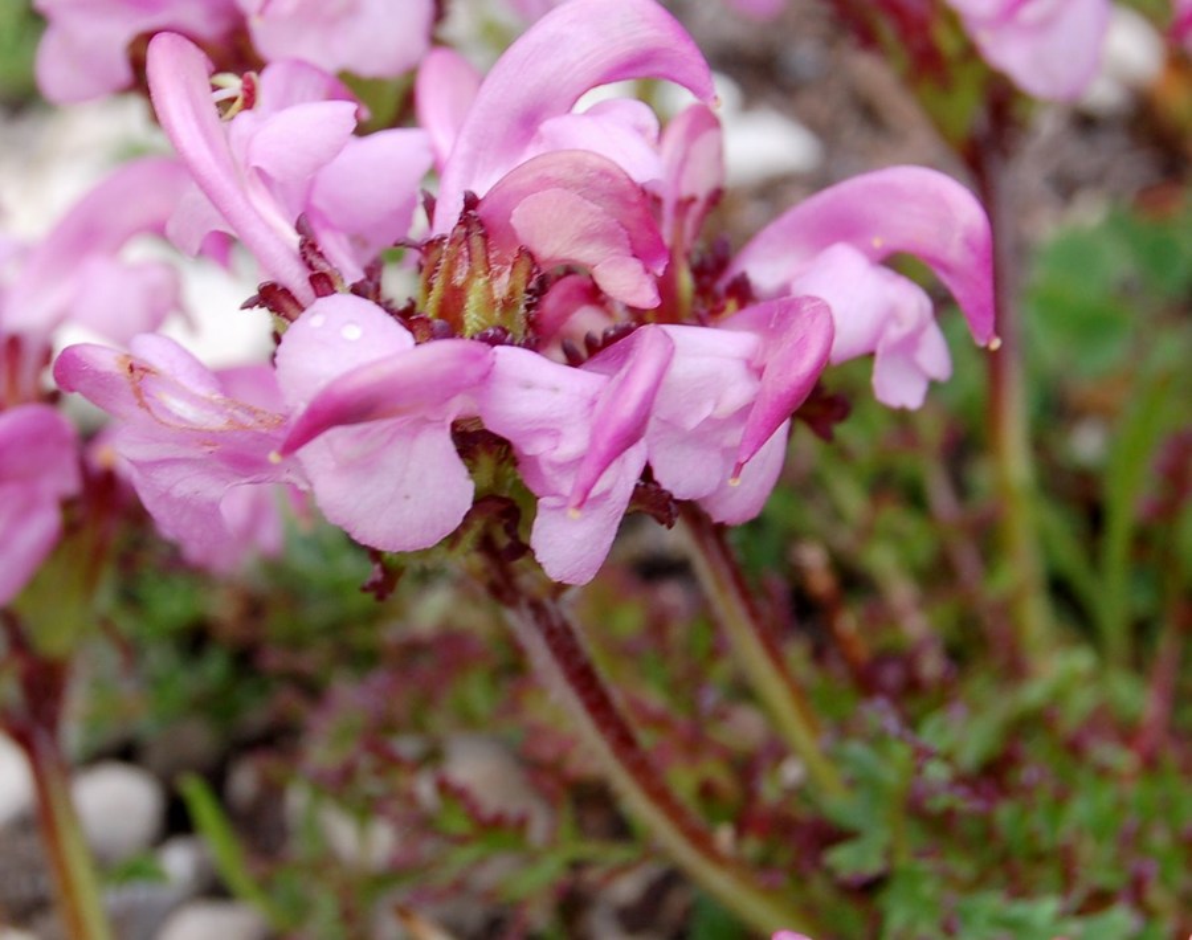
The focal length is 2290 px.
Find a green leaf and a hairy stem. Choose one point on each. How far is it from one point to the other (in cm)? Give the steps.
Green leaf: at (225, 847), depth: about 19.7 cm
Hairy stem: at (1013, 408), depth: about 20.7 cm
Offset in the image plane: about 7.9 cm
Depth offset = 20.7 - 19.7 = 1.0 cm
Total distance = sqrt(offset in the image plane^2 + depth offset^2) = sqrt(7.9^2 + 1.0^2) = 8.0 cm
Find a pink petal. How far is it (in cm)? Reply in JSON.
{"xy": [884, 233], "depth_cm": 15.3}
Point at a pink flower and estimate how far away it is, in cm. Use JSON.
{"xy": [284, 166], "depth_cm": 14.1}
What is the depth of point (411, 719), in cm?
20.8
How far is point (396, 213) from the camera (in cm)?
15.0
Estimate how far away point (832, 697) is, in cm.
20.0
